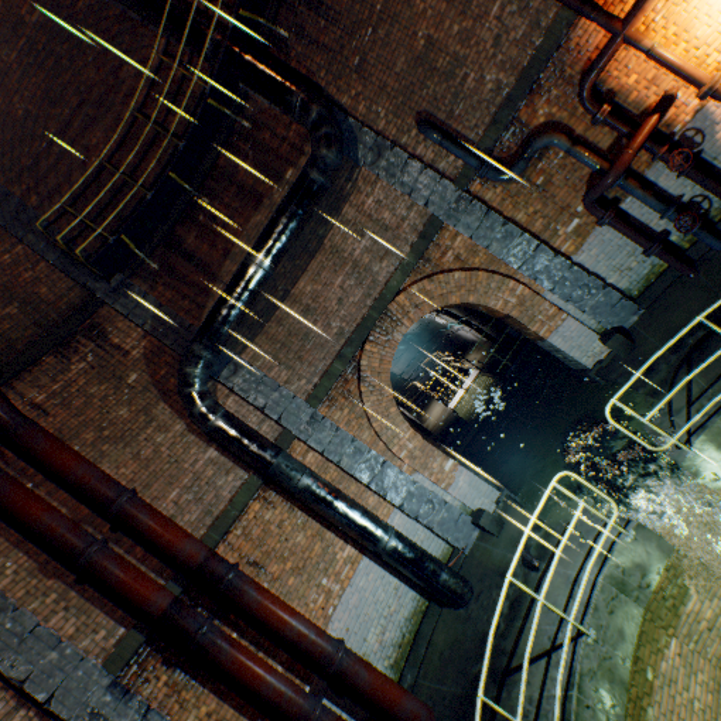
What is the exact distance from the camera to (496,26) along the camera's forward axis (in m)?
7.71

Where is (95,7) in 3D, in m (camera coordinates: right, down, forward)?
(-5.43, -7.21, 9.15)

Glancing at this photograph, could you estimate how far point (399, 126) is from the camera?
9076mm

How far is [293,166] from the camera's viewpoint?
9820mm

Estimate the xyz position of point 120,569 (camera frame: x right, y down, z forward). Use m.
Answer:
(-3.61, 3.14, 6.71)

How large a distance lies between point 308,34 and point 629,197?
6839mm

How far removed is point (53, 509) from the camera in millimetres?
6864

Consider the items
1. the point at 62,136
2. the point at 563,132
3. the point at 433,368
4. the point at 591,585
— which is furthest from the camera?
the point at 433,368

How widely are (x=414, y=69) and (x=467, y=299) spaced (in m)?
4.50

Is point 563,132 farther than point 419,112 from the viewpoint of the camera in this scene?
No

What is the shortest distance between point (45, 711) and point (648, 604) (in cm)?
817

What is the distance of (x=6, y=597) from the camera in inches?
242

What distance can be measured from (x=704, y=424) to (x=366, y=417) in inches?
227

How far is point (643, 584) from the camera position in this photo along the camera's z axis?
6264 millimetres

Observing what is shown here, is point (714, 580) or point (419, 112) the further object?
point (419, 112)

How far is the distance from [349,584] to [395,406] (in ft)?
11.9

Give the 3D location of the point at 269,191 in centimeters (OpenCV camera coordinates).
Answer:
(-203, -374, 999)

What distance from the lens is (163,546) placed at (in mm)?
7191

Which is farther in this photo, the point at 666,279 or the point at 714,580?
the point at 666,279

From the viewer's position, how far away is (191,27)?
27.6 ft

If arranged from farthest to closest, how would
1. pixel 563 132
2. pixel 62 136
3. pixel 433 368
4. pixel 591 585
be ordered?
pixel 433 368 → pixel 62 136 → pixel 563 132 → pixel 591 585

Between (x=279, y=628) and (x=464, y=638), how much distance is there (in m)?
3.26

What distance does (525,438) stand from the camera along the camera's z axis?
12010 millimetres
